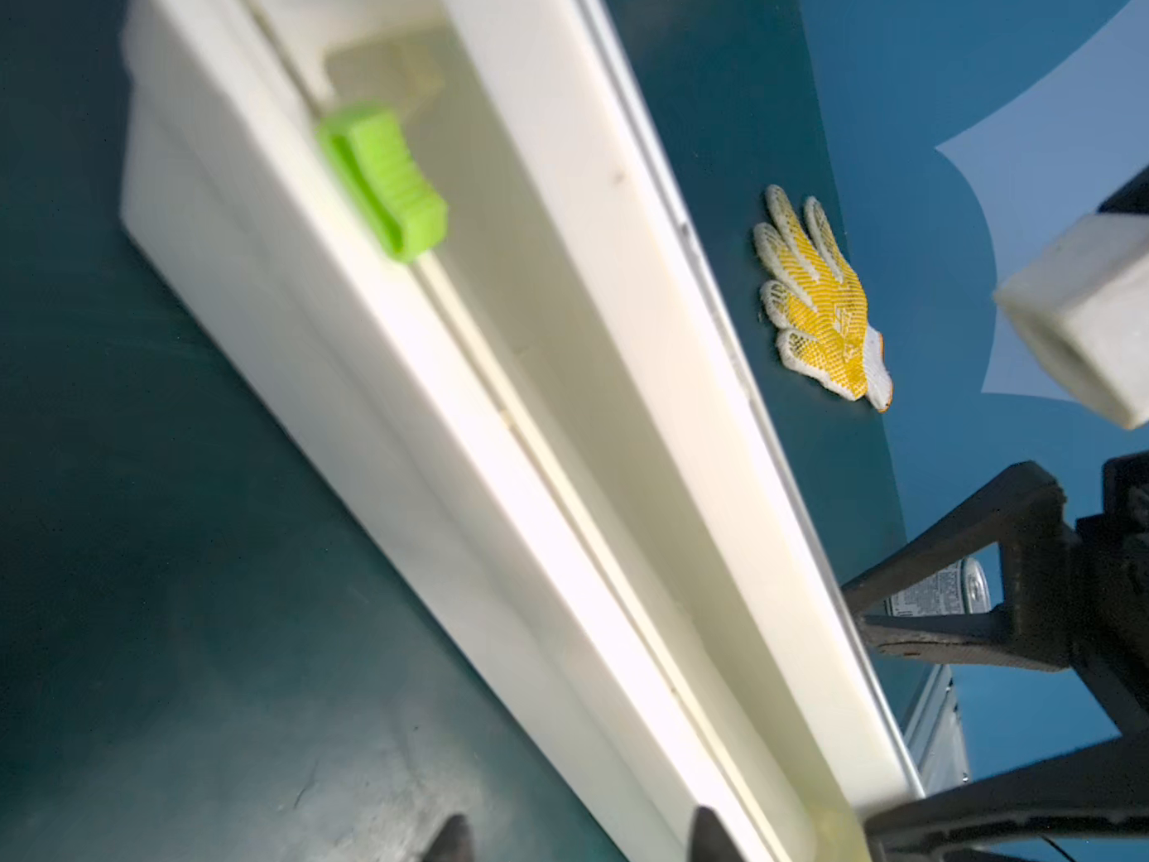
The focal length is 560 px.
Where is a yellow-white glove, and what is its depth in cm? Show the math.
Location: (815, 301)
Edges: (778, 186), (848, 399)
Size in the image = √((848 − 778)² + (399 − 186)²) = 224 px
True size ≈ 16.2 cm
Distance from the camera = focal length × true size ÷ size in the image = 560 × 16.2 ÷ 224 = 40.5 cm
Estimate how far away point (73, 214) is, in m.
0.129
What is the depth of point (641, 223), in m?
0.077
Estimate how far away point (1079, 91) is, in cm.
43.7
